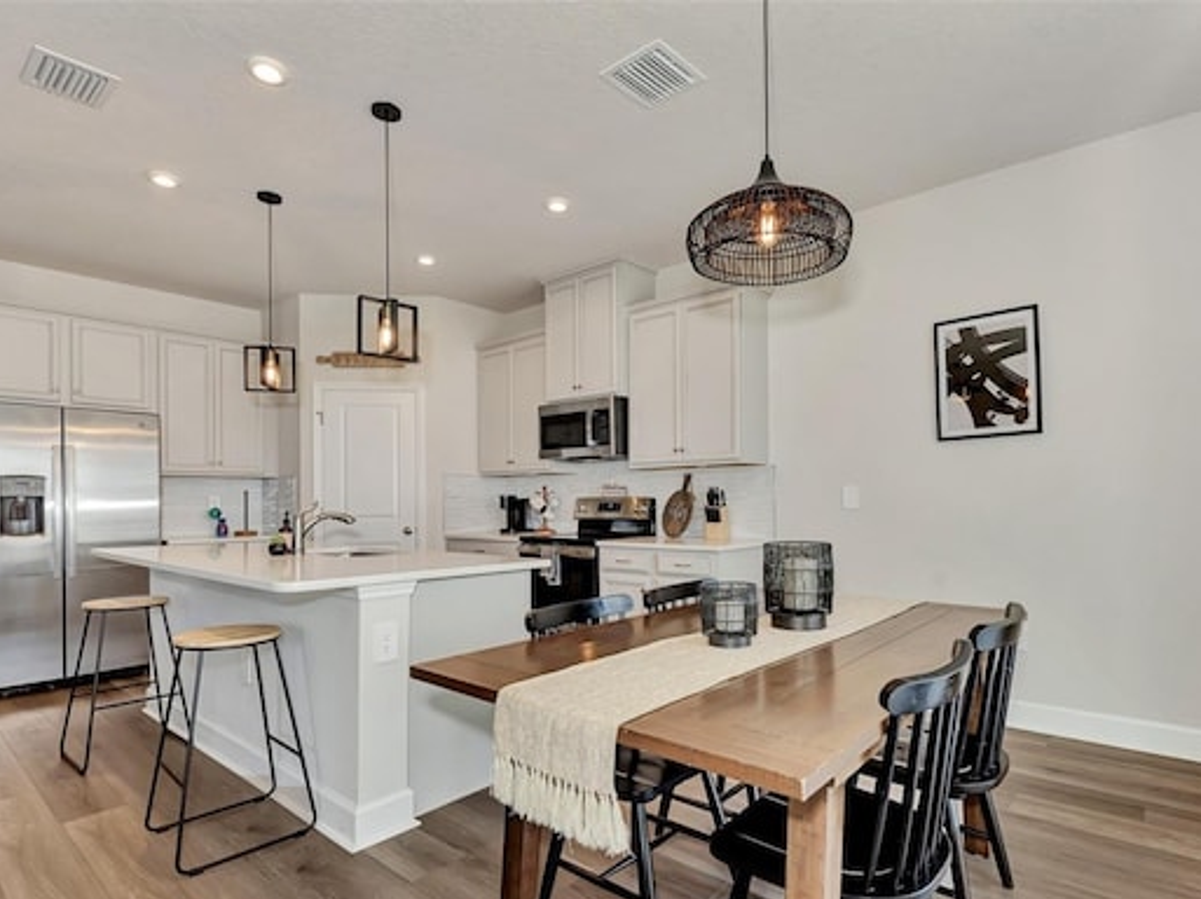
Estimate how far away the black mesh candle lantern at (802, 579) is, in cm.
209.0
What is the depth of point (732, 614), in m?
1.848
